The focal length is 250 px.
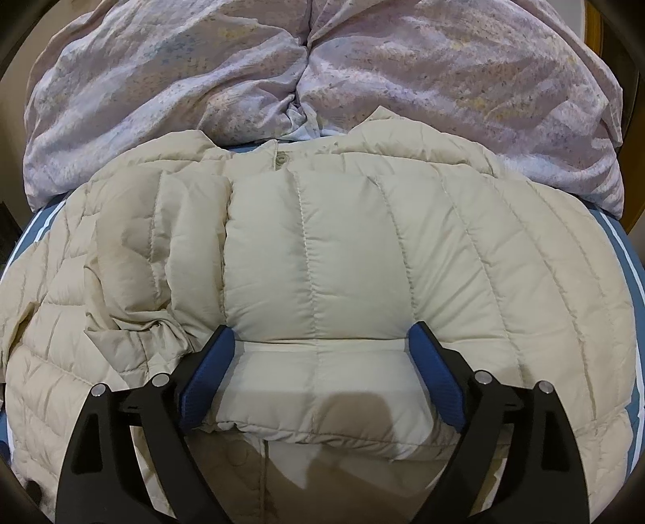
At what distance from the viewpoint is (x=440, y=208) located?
0.136 metres

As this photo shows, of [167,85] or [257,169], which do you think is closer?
[257,169]

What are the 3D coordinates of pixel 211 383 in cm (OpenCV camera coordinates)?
(-4.0, 4.4, 7.6)

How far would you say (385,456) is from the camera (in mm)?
69

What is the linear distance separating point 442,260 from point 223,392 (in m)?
0.118

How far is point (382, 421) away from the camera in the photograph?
2.91 inches

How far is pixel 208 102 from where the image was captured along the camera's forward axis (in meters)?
0.200

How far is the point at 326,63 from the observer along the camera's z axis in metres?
0.200

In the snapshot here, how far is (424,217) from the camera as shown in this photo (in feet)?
0.431

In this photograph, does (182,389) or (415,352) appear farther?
(415,352)

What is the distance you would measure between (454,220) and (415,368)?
8.8 centimetres

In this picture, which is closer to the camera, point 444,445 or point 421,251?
point 444,445

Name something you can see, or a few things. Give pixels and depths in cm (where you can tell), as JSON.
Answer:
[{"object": "crumpled lilac duvet", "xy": [322, 68], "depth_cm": 20.2}, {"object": "beige quilted puffer jacket", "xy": [363, 241]}, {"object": "blue bed sheet", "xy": [623, 254]}]

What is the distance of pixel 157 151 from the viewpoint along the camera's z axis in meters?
0.170

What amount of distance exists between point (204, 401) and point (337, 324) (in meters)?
0.062

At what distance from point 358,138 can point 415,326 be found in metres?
0.150

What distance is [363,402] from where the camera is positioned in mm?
80

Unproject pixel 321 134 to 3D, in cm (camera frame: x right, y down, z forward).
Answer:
(0.0, -13.6, 23.9)
